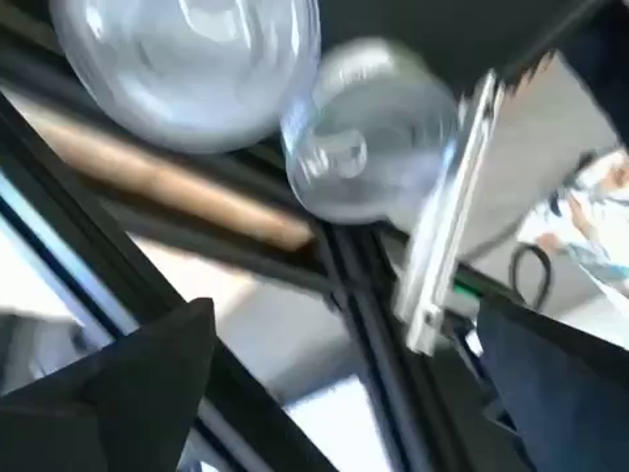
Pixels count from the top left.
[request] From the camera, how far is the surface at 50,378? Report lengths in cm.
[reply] about 6.3 cm
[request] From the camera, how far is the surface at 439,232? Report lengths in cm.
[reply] about 22.3 cm
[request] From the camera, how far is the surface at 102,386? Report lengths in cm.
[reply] about 6.1 cm
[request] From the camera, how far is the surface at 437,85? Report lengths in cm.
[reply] about 19.3 cm
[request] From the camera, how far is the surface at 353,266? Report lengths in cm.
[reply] about 23.7 cm
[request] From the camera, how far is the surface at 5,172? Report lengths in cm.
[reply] about 12.8 cm
